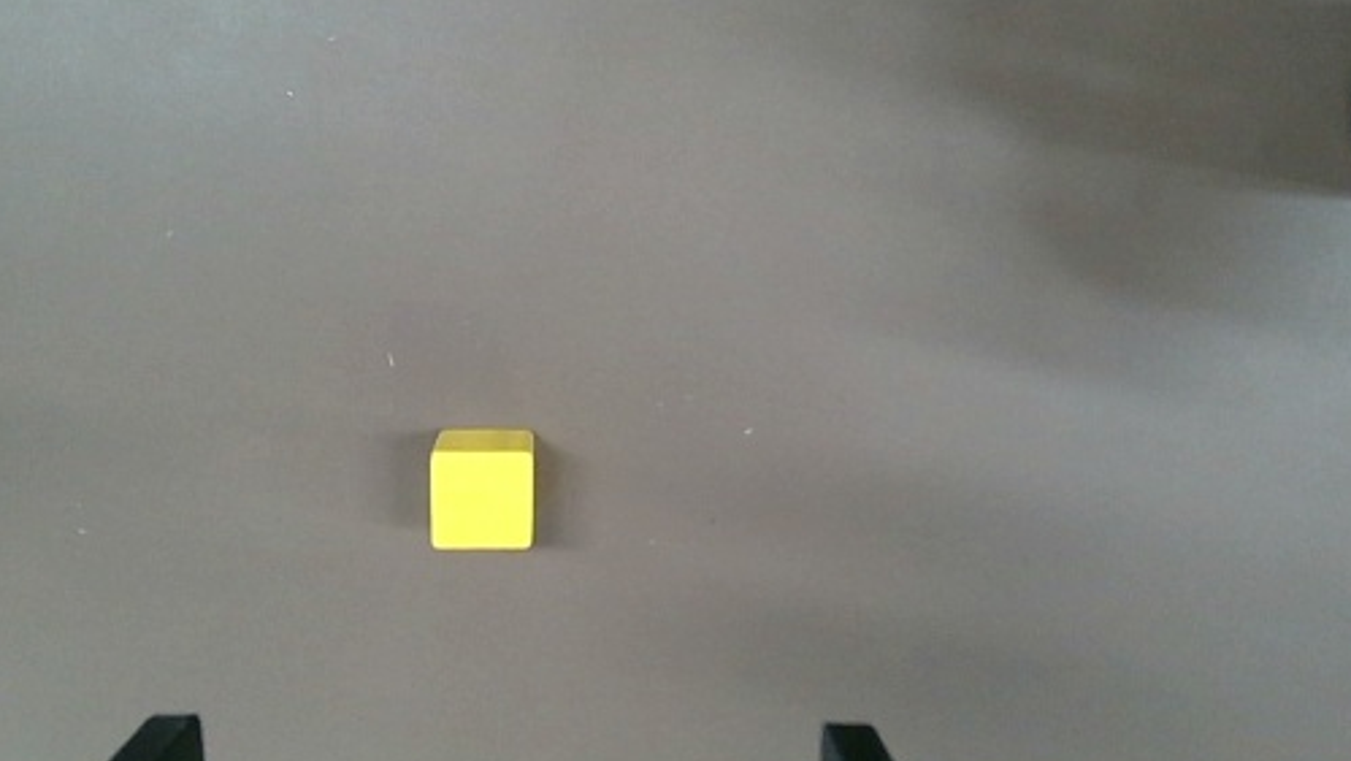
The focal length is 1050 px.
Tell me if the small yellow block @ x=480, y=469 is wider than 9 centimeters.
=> No
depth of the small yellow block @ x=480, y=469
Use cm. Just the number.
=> 51.0
